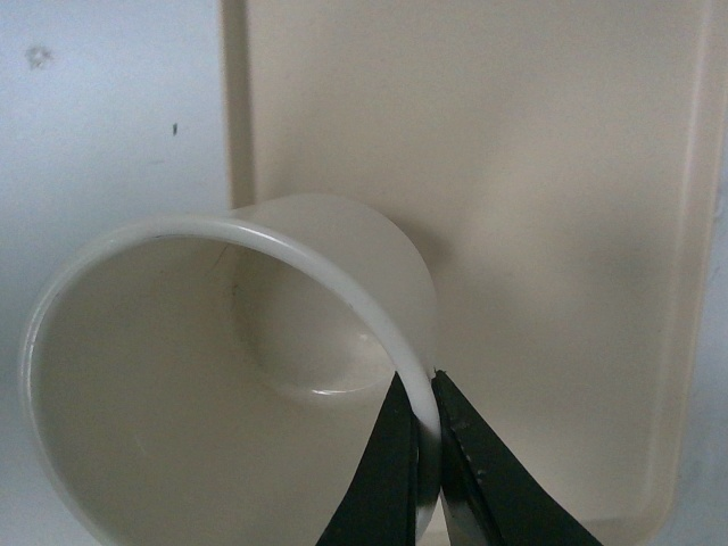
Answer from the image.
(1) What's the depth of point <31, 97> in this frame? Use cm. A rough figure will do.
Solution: 19
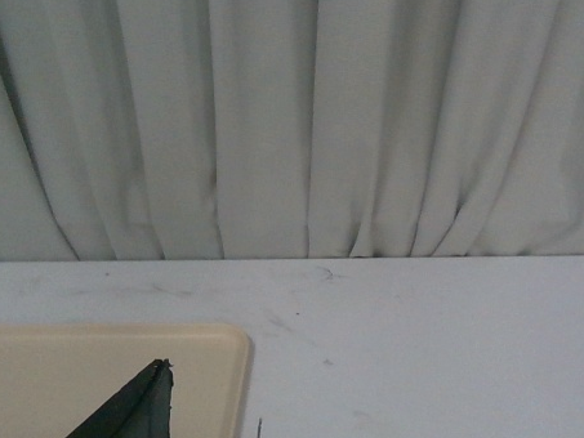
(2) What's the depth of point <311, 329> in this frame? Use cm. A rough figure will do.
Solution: 50
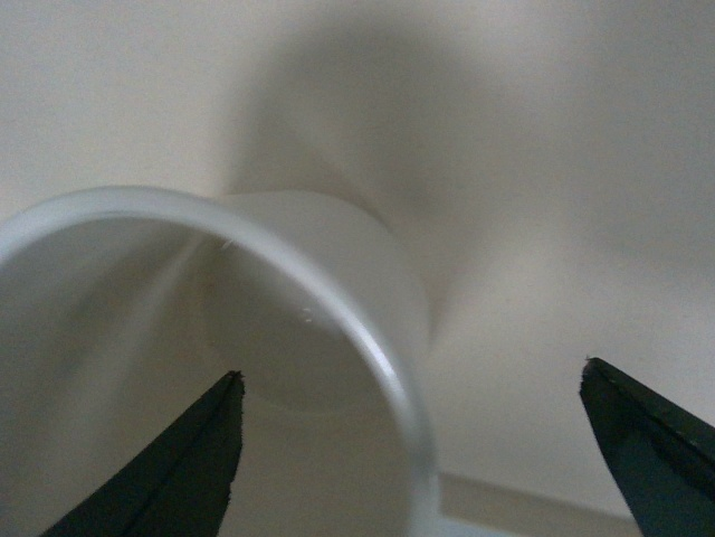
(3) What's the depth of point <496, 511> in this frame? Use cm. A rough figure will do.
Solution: 16
